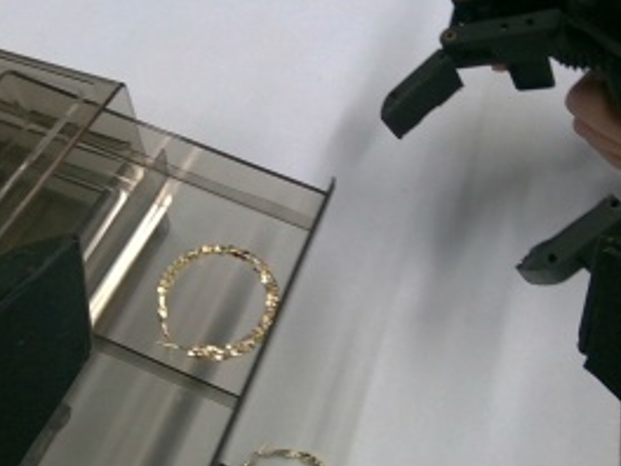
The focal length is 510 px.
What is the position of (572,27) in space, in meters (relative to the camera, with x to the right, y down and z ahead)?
(0.102, -0.080, 0.200)

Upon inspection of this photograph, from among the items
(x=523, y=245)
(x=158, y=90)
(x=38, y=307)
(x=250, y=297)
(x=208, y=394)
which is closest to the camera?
(x=38, y=307)

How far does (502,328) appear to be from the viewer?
25.8cm

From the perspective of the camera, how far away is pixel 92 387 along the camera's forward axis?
230mm

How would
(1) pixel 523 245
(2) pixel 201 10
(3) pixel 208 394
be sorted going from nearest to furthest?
1. (3) pixel 208 394
2. (1) pixel 523 245
3. (2) pixel 201 10

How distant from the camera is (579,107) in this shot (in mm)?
230

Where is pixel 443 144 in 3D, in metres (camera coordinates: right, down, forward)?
(0.081, -0.054, 0.317)

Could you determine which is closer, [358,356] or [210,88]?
[358,356]

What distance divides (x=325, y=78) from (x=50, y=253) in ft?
0.942

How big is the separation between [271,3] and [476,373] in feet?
0.952

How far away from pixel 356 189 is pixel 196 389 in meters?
0.139

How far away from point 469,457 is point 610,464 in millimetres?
61

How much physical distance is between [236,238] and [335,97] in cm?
12.0

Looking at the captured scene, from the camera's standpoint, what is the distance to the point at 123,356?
23.9 cm

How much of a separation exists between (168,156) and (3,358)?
5.31 inches

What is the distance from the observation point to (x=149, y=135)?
18.7 cm

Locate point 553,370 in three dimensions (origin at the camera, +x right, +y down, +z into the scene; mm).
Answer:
(116, 65, 249)

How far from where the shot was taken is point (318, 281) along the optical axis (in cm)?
26.5

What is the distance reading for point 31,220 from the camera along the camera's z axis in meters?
0.162

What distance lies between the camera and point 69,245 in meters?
0.080

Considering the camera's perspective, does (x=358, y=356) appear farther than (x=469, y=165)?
No

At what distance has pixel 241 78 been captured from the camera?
1.096 ft

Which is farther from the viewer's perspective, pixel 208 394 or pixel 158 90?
pixel 158 90
